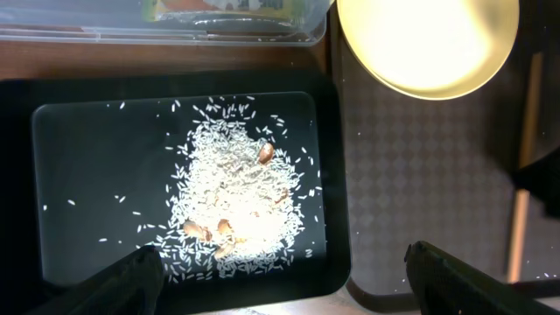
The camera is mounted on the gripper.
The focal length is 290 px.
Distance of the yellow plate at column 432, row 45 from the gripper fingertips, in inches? 11.2 in
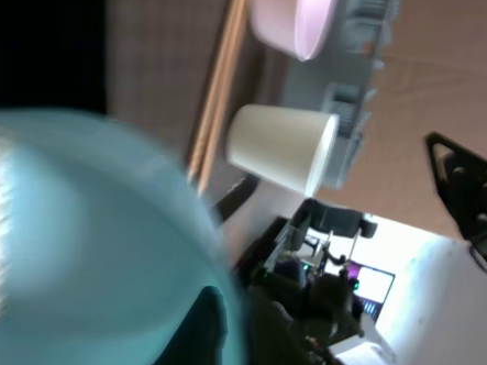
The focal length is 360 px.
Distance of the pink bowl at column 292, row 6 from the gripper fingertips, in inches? 9.0 in
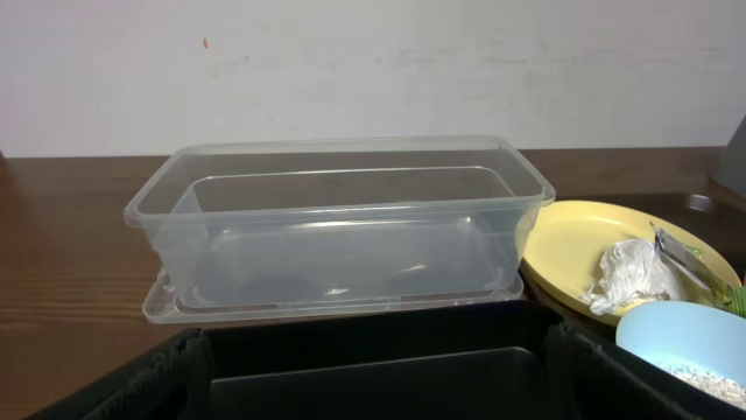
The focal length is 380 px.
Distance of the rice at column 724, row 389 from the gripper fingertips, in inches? 10.9 in
